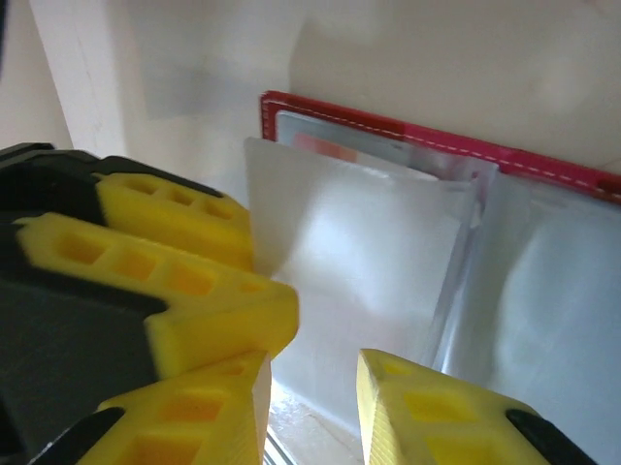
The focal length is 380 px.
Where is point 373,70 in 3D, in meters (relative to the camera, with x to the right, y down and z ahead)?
(0.017, -0.042, 0.098)

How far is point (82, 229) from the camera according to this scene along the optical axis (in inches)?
3.32

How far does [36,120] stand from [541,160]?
2.051ft

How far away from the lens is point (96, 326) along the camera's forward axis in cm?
6.8

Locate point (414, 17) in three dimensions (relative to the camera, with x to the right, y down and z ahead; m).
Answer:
(0.024, -0.048, 0.085)

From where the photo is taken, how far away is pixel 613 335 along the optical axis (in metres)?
0.07

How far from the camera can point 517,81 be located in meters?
0.07

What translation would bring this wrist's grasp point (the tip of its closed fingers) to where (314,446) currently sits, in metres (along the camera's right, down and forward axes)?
(0.002, 0.084, 0.114)

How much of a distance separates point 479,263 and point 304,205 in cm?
4.5

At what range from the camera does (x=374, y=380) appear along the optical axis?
7.4cm

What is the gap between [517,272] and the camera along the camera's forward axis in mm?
81

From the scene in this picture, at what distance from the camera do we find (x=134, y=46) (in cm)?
22.8

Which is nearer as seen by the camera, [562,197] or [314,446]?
[562,197]

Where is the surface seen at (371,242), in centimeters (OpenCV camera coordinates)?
(1.6, 0.3, 9.6)

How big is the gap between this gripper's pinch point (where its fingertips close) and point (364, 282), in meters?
0.03

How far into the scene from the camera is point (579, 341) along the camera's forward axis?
72 millimetres

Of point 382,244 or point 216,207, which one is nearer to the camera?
point 382,244

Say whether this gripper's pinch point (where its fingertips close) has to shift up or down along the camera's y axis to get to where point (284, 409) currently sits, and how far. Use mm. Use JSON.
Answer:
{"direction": "down", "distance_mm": 71}

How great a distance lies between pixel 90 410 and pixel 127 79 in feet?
0.80

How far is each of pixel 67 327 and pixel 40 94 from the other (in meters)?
0.58

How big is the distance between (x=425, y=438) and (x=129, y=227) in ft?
0.31

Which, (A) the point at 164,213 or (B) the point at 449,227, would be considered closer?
(B) the point at 449,227

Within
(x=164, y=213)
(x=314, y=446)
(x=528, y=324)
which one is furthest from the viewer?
(x=314, y=446)

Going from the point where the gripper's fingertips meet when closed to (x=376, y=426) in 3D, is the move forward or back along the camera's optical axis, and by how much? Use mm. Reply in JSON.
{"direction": "back", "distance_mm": 25}

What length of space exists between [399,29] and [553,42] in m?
0.03

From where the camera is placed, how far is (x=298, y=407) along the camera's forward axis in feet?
0.68

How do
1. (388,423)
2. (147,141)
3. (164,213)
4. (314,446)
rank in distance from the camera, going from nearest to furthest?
(388,423) < (164,213) < (314,446) < (147,141)
